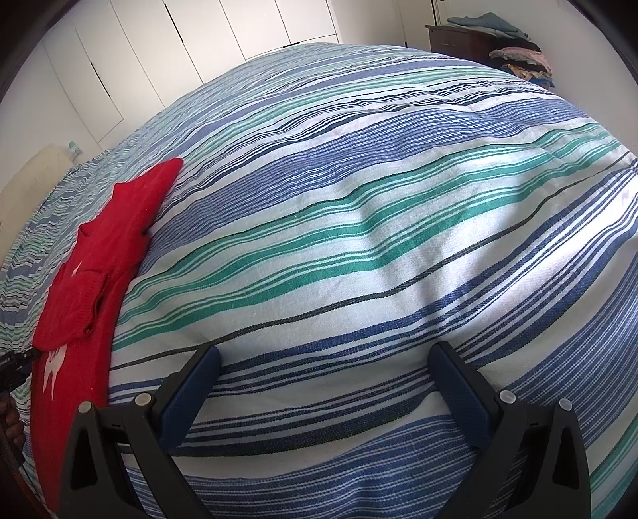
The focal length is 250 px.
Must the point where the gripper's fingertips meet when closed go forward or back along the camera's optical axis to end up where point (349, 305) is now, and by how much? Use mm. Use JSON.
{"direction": "back", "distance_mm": 29}

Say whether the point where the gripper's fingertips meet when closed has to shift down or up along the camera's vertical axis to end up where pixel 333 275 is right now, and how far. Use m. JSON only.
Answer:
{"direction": "up", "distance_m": 0.036}

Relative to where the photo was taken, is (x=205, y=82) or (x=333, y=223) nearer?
(x=333, y=223)

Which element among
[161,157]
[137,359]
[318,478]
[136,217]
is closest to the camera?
[318,478]

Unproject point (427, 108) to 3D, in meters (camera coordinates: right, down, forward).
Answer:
(0.092, -0.143, 0.162)

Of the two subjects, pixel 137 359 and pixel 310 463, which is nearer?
pixel 310 463

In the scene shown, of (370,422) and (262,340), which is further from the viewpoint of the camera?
(262,340)

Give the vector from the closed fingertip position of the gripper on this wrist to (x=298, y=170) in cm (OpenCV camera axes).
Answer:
(-1.6, -10.7, 2.8)

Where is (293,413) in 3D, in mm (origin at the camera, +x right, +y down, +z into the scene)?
(-11, 55, 85)

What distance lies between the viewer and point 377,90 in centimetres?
20.5

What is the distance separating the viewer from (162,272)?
0.15 m

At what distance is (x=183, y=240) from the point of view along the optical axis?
16.0 centimetres

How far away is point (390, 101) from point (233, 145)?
0.16 m

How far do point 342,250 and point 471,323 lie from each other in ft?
0.22

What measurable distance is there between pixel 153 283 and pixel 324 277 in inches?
5.05

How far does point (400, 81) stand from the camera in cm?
21.2

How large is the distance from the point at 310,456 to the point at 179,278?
12.8 cm

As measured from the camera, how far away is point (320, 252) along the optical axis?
116mm

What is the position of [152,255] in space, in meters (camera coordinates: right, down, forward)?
(-0.141, -0.015, 0.170)

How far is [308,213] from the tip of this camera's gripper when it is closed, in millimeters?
70

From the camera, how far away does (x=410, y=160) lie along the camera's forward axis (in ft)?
0.44

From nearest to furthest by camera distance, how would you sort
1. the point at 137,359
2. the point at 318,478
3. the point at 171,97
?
the point at 318,478 → the point at 137,359 → the point at 171,97

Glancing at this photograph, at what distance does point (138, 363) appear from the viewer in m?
0.12

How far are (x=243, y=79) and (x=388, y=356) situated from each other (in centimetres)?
75.8

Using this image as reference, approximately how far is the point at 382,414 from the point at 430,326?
39 mm

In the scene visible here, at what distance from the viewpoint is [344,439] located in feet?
0.25

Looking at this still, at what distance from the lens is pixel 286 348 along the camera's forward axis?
0.324ft
